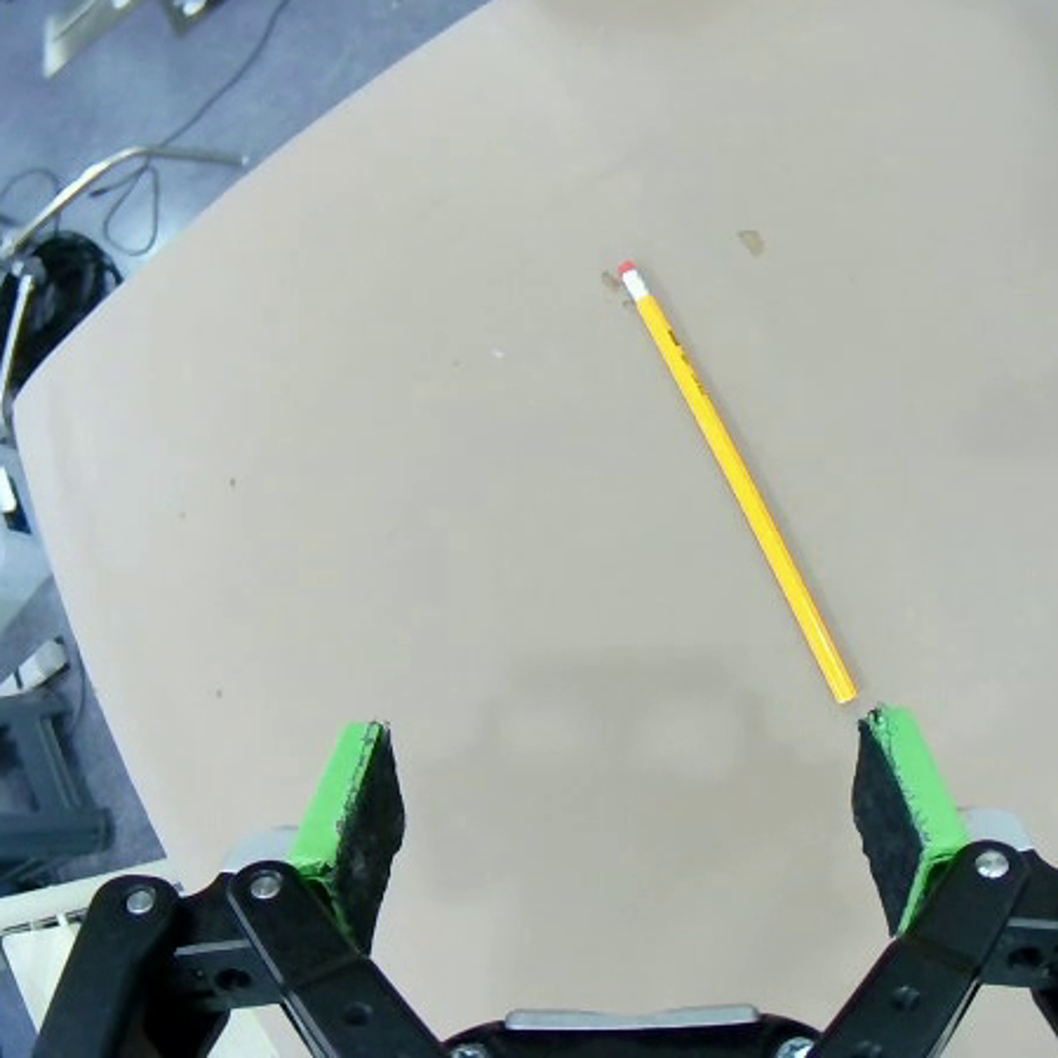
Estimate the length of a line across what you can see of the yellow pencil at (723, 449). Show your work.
Actual span: about 18.3 cm
Edges: (628, 264), (850, 698)
Span in pixels = sqrt((850 - 628)^2 + (698 - 264)^2) = 487 px
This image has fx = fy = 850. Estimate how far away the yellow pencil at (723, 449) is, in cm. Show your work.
Distance = focal length * actual span / span in pixels = 850 * 18.3 / 487 = 31.9 cm
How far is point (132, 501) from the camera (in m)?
0.378
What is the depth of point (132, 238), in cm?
154.3
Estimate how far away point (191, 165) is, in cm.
151.5
